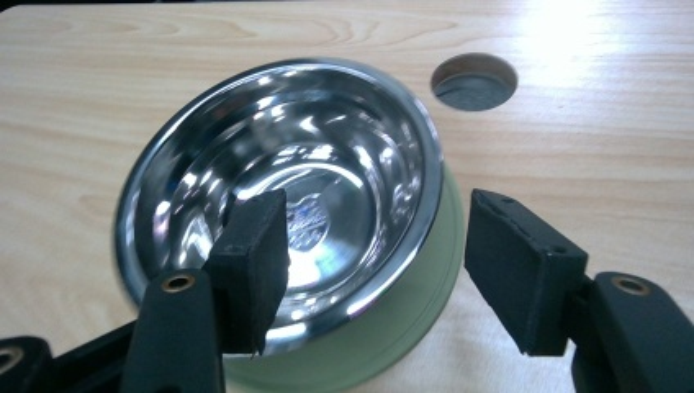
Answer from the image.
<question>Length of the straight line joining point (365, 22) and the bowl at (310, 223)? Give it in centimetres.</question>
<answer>17</answer>
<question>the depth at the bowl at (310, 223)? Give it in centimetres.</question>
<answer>18</answer>
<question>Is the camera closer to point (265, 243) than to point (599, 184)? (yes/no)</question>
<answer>yes</answer>
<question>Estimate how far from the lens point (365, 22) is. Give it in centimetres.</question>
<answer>26</answer>
